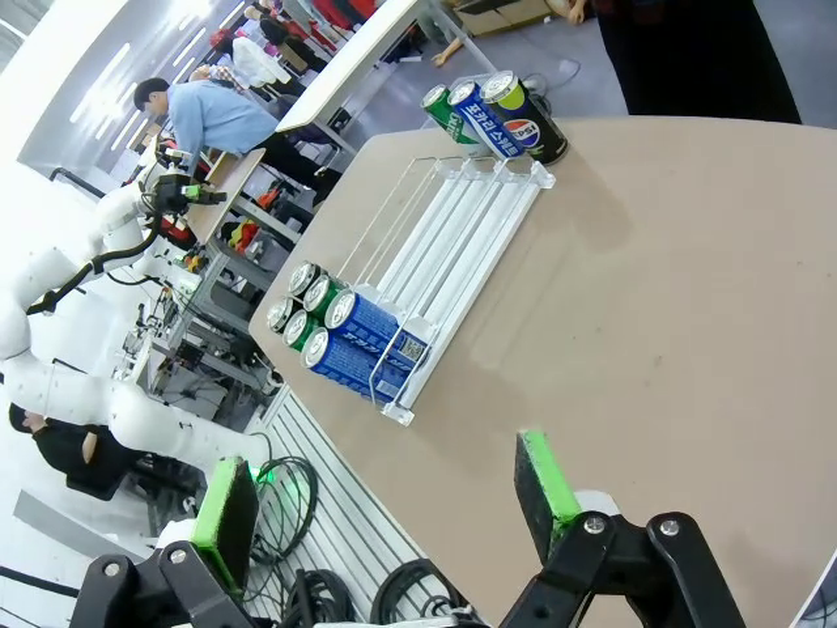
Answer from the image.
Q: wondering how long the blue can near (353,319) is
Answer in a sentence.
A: It's about 5.1 inches long.
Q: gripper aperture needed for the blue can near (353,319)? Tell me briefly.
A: Somewhere near 2.0 inches.
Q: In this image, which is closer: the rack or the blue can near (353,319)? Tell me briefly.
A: The blue can, by the look of it.
